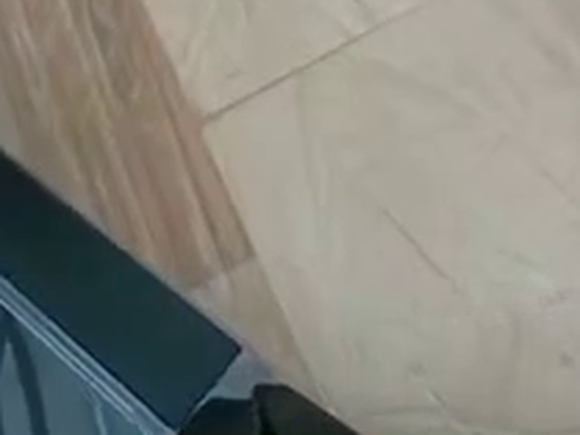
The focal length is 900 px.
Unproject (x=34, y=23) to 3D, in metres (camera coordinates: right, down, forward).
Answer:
(-0.036, -0.027, 0.125)

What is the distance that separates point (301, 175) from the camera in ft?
0.36

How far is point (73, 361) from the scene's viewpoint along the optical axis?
0.357ft

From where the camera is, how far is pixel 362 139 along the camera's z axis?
0.363 feet

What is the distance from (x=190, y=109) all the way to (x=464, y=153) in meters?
0.03

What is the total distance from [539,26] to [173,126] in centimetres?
4.5

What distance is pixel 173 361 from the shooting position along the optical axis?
0.345 feet

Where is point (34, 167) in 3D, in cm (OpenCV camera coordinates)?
(-3.4, -0.7, 11.9)

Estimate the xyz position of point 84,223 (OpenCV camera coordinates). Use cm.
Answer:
(-2.7, 0.1, 11.4)

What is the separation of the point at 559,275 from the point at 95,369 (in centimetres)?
5.4

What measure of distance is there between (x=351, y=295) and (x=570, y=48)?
3.7cm

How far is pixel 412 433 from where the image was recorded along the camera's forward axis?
0.10 m

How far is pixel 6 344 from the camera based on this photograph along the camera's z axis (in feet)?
0.37

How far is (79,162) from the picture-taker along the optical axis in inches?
4.63

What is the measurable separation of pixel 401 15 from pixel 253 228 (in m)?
0.03

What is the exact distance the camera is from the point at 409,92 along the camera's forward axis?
0.11 meters

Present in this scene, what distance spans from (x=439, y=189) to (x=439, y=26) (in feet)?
0.07

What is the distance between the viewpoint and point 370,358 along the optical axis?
10.2 centimetres
